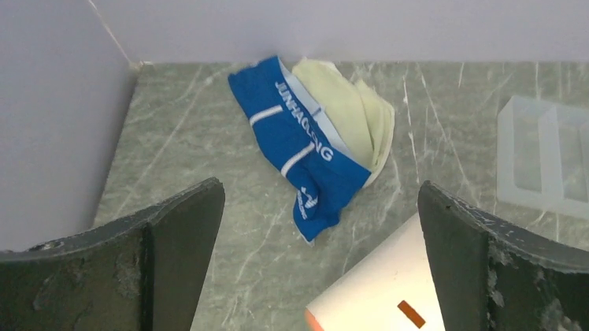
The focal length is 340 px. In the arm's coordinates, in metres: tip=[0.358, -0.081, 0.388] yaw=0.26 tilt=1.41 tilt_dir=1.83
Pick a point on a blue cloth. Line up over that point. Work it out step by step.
Blue cloth: pixel (325, 175)
Where the gripper would land: (317, 289)
Gap right in the image ≈ 0.006 m
Gap up in the image ≈ 0.152 m
Image right, in the arm's axes = (cos(yaw), sin(yaw)) = (cos(0.26), sin(0.26)) = (0.966, 0.257)
Image up, in the arm's axes = (-sin(yaw), cos(yaw)) = (-0.257, 0.966)
Move = gap right × image right + gap up × image up = 0.006 × (0.966, 0.257) + 0.152 × (-0.257, 0.966) = (-0.033, 0.148) m
Goal = tip + move = (0.358, -0.081) + (-0.033, 0.148) = (0.325, 0.067) m
Distance to move = √((-0.033)² + 0.148²) = 0.152 m
Lined up before the move (within 0.02 m)? 0.152 ≥ 0.02, so no
